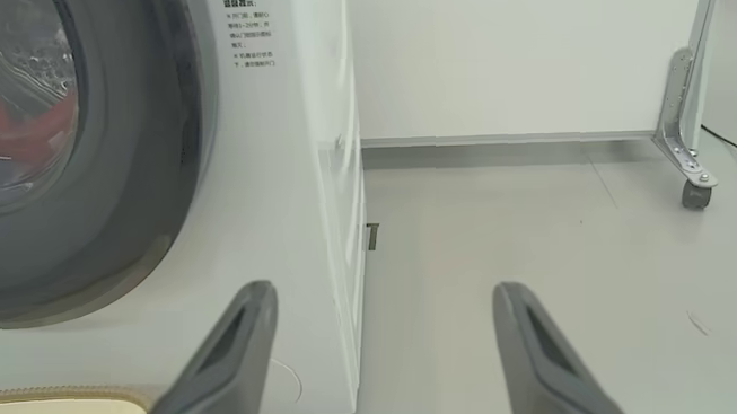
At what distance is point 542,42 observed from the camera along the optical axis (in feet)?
3.115

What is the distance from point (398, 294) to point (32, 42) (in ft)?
1.688

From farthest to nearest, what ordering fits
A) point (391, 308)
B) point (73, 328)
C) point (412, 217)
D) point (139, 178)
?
point (412, 217)
point (391, 308)
point (73, 328)
point (139, 178)

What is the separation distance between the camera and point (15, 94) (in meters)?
0.490

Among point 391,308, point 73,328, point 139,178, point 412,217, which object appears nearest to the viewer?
point 139,178

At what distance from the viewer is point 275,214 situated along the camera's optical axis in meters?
0.441

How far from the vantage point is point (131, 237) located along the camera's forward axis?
1.350ft

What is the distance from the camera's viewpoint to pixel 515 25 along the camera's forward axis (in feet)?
3.079

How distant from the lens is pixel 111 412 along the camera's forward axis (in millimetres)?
480

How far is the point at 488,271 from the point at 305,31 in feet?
1.707

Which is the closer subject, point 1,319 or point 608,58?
point 1,319

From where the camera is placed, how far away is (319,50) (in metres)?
0.427

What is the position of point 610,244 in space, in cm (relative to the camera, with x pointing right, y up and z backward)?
(36.9, -5.7, -84.9)

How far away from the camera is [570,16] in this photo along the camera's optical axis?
93.0cm

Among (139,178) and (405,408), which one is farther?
(405,408)

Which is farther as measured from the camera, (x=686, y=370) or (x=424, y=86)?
(x=424, y=86)

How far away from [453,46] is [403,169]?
25.9 centimetres

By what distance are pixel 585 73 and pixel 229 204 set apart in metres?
0.750

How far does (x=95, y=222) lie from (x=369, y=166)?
76.4 centimetres

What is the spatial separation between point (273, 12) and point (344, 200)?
0.220m

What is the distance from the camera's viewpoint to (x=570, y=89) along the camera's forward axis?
3.240ft

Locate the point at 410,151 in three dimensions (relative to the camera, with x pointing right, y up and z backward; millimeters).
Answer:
(84, 114, -1182)

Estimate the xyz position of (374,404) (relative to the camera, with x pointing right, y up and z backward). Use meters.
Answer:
(0.005, -0.226, -0.607)
